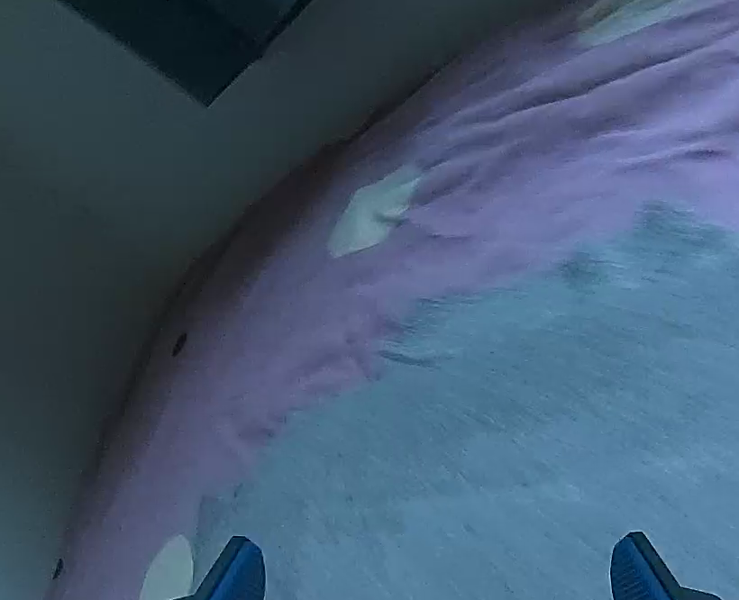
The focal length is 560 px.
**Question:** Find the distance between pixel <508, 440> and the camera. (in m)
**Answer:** Along the camera's viewing axis, pixel <508, 440> is 0.182m out.

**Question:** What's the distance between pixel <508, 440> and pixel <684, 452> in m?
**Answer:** Measured point to point, pixel <508, 440> and pixel <684, 452> are 0.066m apart.

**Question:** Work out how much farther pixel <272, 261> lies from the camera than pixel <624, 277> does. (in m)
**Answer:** The distance from the camera to pixel <272, 261> exceeds that to pixel <624, 277> by 0.347m.

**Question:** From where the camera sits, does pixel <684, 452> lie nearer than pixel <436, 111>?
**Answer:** Yes.

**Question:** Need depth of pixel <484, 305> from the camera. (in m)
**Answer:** Along the camera's viewing axis, pixel <484, 305> is 0.244m out.

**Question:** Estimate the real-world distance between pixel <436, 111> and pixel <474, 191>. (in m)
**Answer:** Measured point to point, pixel <436, 111> and pixel <474, 191> are 0.146m apart.

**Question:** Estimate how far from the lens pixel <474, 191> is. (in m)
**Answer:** Pixel <474, 191> appears at a camera distance of 0.313m.

